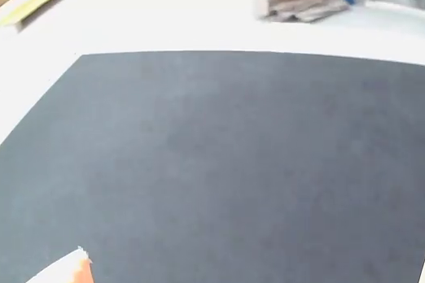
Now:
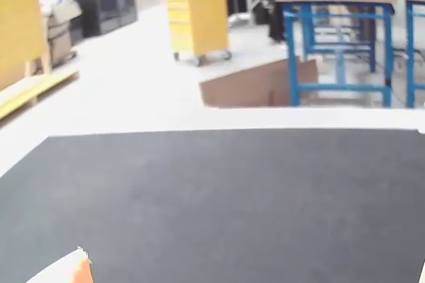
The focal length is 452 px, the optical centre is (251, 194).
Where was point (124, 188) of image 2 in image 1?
[163, 130]
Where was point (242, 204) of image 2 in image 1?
[293, 163]
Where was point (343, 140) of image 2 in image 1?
[407, 80]
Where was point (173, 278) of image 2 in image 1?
[215, 264]
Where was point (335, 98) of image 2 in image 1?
out of view
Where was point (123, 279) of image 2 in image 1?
[160, 261]
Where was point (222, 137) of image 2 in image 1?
[274, 62]
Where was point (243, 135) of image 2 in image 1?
[298, 62]
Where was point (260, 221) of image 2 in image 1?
[312, 190]
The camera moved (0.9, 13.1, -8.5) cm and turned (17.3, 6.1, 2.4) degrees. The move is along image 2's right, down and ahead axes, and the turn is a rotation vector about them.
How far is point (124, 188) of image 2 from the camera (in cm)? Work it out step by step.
Match in image 1: (163, 130)
Lens distortion: too large to triangulate
Depth ≈ 79.3 cm
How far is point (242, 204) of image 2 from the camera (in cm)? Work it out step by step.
Match in image 1: (293, 163)
Lens distortion: small
Corrected for the turn = (293, 163) rotated by (-17.3, -6.1, -2.4) degrees = (246, 301)
Parallax in y = 301 - 204 = 97 px
Pixels from centre = 301 - 194 = 107 px
Depth = (focal length * move down - pixels from centre * move ahead) / parallax = (452 * 13.1 - 107 * (-8.5)) / 97 = (5921.2 - (-909.5)) / 97 = 6830.7 / 97 = 70.4 cm
